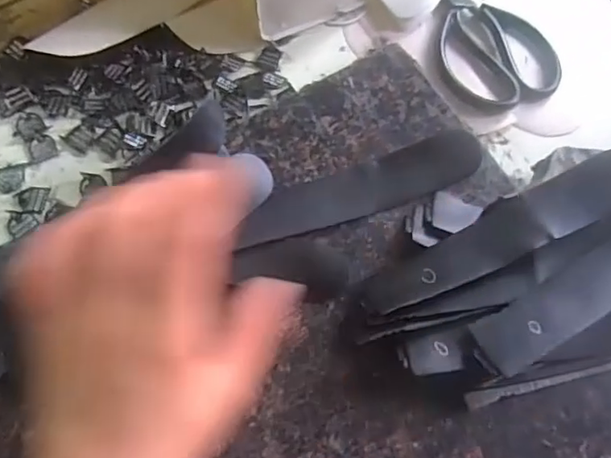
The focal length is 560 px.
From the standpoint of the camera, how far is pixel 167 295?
9.71 inches

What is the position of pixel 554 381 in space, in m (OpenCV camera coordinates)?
(0.150, 0.091, 0.337)

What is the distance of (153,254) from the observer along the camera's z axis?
0.244 m

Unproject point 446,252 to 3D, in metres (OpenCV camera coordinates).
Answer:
(0.089, 0.014, 0.349)

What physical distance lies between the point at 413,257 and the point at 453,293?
3.7 centimetres

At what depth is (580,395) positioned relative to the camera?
0.340 metres

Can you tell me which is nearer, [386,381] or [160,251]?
[160,251]

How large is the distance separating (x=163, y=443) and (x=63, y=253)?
0.095 meters

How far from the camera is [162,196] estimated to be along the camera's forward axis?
0.253 metres

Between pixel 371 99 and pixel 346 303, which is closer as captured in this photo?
pixel 346 303

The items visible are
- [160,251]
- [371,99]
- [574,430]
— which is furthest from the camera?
[371,99]

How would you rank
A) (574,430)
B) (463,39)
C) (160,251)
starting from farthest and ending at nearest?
(463,39)
(574,430)
(160,251)

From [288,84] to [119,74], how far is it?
0.130 meters

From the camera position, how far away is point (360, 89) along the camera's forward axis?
1.334ft

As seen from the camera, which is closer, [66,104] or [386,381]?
[386,381]

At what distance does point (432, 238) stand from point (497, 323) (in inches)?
2.59

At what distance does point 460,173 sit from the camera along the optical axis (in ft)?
1.247

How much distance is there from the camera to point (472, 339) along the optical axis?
321 millimetres

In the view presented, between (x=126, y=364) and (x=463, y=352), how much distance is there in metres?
0.183

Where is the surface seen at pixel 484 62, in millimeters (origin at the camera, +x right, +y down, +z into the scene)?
(146, -136, 439)

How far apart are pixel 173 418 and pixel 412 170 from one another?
0.725 feet

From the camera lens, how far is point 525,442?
0.331 m

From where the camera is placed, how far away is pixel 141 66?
0.427 metres
